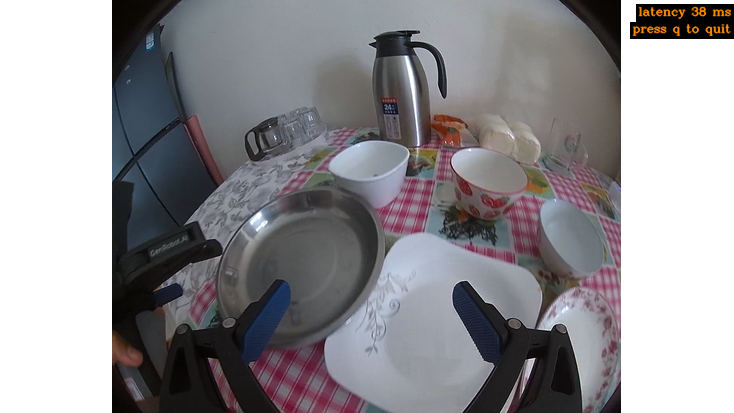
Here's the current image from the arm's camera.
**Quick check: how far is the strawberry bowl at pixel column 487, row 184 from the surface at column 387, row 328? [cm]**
~25.8 cm

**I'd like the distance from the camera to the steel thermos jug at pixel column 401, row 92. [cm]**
~33.0 cm

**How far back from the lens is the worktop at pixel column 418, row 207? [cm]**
~27.8 cm

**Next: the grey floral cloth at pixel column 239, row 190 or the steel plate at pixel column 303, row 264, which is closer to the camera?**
The steel plate

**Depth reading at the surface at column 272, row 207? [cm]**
~28.9 cm

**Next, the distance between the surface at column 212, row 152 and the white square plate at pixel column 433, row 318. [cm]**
~162.7 cm

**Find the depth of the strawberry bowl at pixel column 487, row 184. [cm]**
~26.9 cm

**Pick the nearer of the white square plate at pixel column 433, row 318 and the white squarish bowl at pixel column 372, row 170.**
The white square plate

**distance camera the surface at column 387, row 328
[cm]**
~16.4 cm

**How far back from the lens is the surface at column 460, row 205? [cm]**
~25.4 cm

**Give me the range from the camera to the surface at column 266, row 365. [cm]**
~14.5 cm

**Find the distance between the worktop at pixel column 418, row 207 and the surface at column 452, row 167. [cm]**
~7.9 cm

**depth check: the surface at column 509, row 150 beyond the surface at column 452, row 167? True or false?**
True

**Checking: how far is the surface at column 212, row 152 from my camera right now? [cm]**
~102.6 cm

